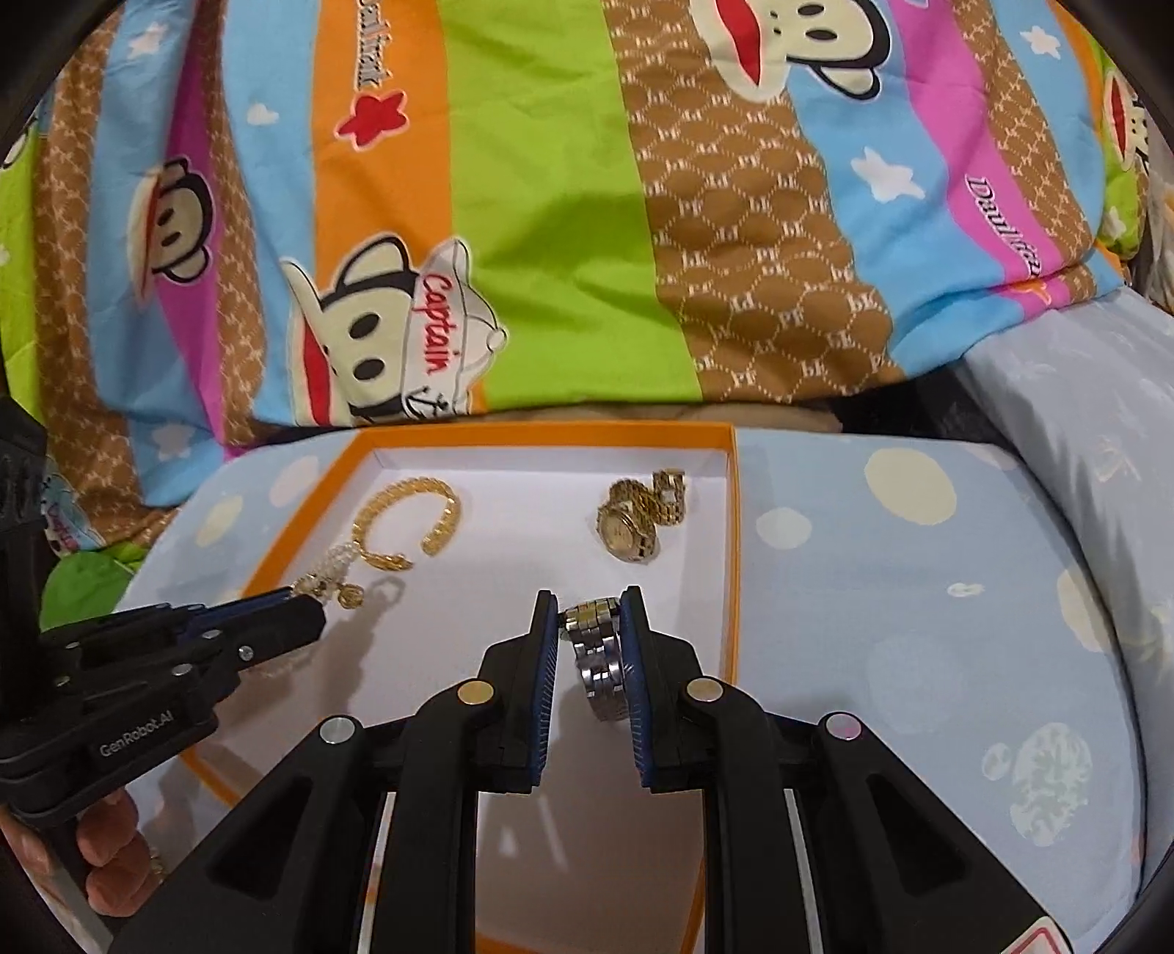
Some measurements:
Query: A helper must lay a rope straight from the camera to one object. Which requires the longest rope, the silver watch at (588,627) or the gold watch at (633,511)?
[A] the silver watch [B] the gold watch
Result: B
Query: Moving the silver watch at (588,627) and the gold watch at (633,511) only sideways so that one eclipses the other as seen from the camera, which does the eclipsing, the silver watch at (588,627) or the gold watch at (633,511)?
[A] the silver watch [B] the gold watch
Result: A
